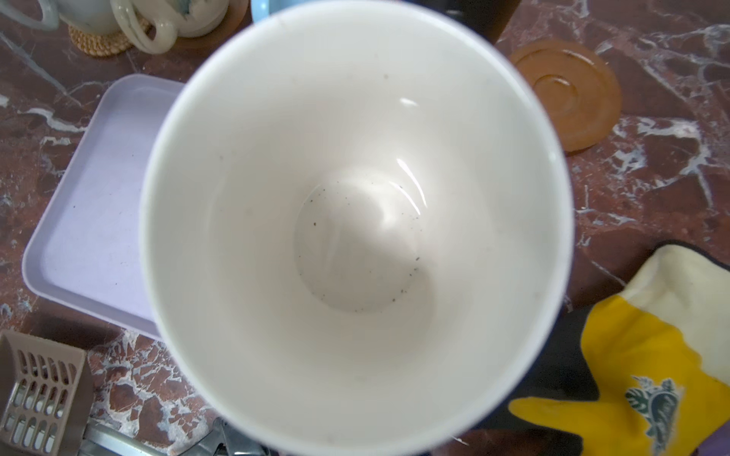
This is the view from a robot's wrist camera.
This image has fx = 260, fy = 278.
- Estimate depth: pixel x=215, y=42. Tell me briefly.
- Depth: 28.1 cm.
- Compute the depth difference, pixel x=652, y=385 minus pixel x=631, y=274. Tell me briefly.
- Roughly -6.0 cm.
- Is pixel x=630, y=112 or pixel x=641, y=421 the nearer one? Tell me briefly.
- Pixel x=641, y=421 is in front.
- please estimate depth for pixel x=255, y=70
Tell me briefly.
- Looks like 5.9 cm.
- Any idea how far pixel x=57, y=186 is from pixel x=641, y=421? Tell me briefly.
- It's about 51.0 cm.
